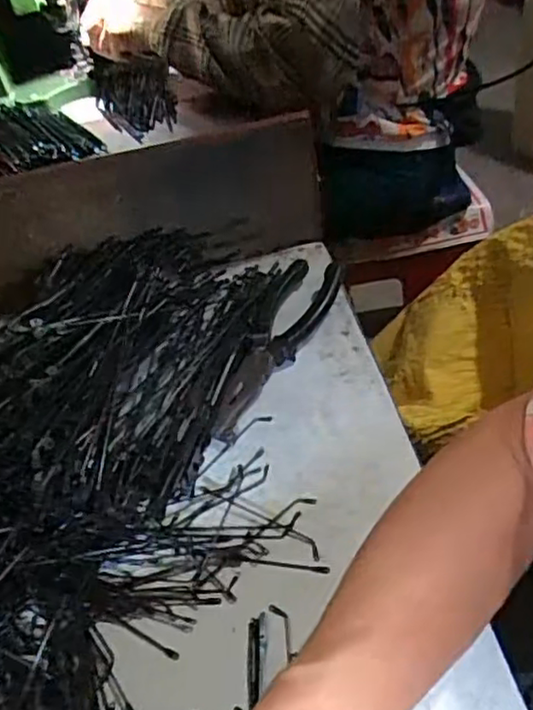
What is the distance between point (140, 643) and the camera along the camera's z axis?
0.360m

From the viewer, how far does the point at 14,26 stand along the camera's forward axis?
0.875m

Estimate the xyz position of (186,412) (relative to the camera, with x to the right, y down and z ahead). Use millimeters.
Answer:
(-55, 40, 466)

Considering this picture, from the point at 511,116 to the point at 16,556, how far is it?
1.699 m

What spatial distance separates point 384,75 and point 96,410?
2.093 ft

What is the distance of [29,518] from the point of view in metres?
0.396

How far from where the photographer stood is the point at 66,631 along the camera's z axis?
0.365 metres

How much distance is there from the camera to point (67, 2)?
34.96 inches

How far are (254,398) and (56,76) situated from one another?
2.323 feet

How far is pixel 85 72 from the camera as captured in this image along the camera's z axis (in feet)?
3.079

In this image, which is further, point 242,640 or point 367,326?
point 367,326

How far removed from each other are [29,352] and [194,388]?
0.114 m

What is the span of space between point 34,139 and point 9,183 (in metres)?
0.299

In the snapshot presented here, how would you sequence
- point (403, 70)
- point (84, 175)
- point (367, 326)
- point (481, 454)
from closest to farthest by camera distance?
point (481, 454) → point (84, 175) → point (403, 70) → point (367, 326)

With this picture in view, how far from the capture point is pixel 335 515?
1.300 feet

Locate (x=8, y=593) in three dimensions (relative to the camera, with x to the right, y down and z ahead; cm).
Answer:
(-13.9, 12.9, 36.7)

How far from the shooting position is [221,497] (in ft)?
1.374

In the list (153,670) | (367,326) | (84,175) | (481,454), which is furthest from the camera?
(367,326)

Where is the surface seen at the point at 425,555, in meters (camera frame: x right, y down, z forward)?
(0.067, 0.085, 0.284)

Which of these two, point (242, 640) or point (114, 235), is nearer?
point (242, 640)

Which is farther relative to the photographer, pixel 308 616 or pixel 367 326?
pixel 367 326

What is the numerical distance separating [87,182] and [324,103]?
44.4cm

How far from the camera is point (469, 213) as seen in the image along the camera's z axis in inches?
40.96
